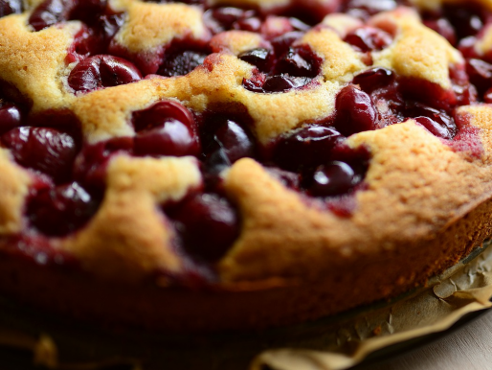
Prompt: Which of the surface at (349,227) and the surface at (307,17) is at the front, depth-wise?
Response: the surface at (349,227)

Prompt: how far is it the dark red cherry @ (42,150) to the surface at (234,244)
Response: 2.5 inches

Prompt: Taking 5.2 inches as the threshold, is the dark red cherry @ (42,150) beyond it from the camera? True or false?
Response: true

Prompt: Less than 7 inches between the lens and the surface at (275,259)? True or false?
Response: false

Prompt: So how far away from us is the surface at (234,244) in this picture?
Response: 11.3 inches

